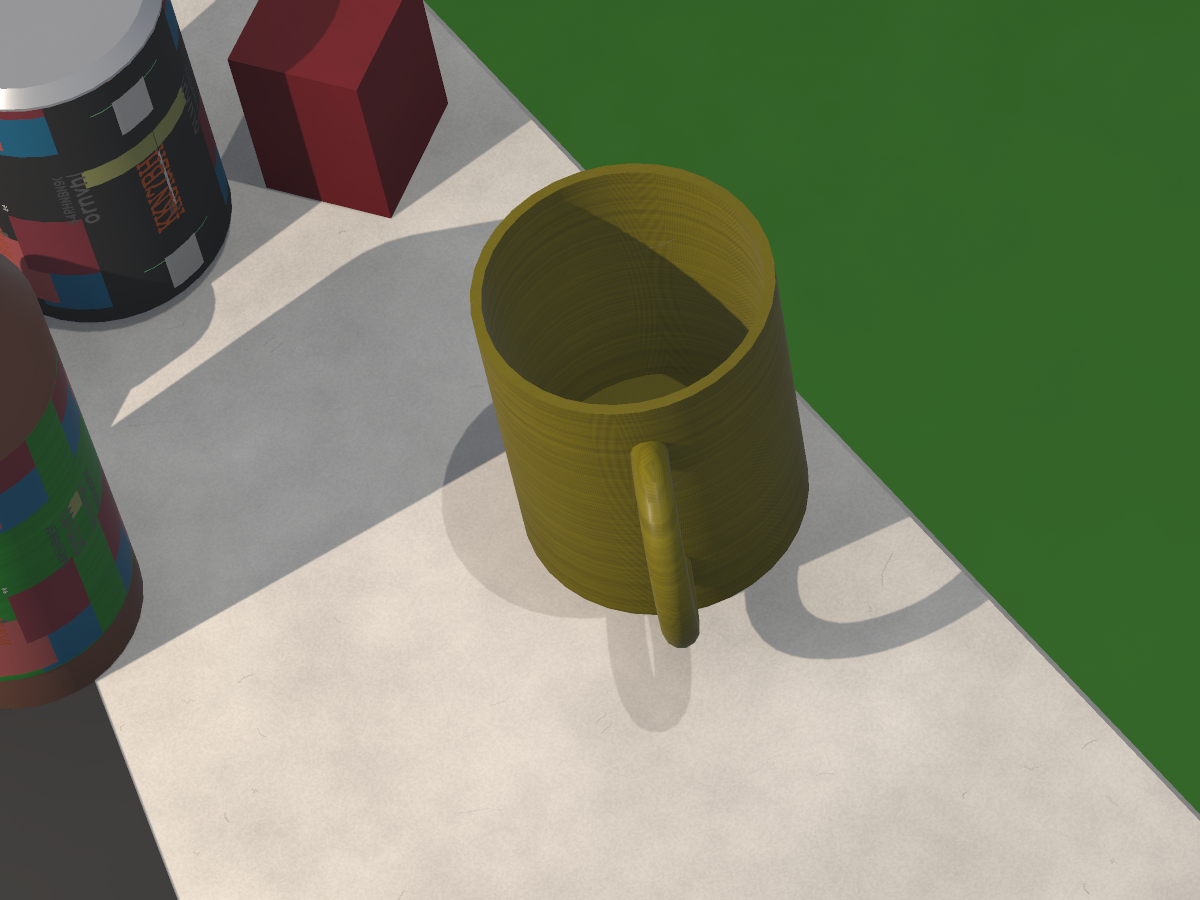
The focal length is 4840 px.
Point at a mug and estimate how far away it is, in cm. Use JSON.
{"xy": [637, 330], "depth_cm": 134.8}
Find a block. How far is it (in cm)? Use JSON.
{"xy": [339, 97], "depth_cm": 137.0}
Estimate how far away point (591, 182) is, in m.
1.29
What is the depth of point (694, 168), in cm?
239.8
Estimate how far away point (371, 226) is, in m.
1.41
